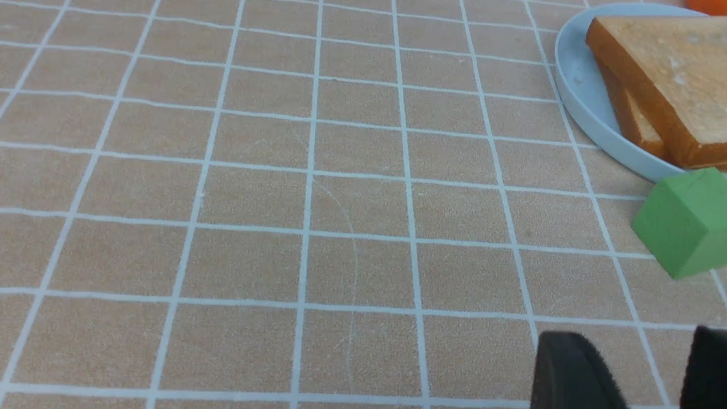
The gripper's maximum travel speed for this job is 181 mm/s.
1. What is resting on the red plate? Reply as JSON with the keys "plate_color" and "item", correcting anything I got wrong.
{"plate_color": "light blue", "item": "slices of bread"}
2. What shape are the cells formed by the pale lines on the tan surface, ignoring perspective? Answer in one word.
Rectangular
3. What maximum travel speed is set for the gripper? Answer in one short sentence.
The maximum travel speed is set to 181 mm/s.
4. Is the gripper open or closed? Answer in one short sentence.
The gripper is open, with a gap between its two dark fingers.
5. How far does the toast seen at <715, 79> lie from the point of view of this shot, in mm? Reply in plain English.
It's about 353 millimetres away.
